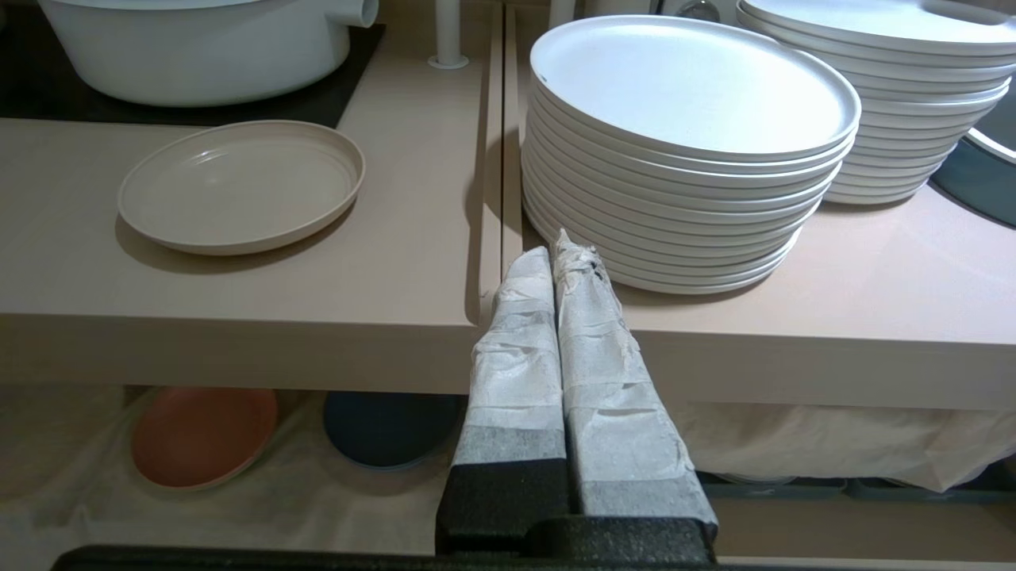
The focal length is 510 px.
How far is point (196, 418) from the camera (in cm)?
75.7
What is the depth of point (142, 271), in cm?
37.3
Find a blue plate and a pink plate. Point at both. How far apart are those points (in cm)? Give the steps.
Blue plate: pixel (390, 427), depth ≈ 74.8 cm
Pink plate: pixel (204, 434), depth ≈ 73.8 cm
Offset across the image ≈ 27.1 cm
Depth offset = 74.8 − 73.8 = 1.0 cm
Distance = √(offset across the image² + depth offset²) = √(27.1² + 1.0²) = 27.1 cm
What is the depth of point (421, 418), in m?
0.759
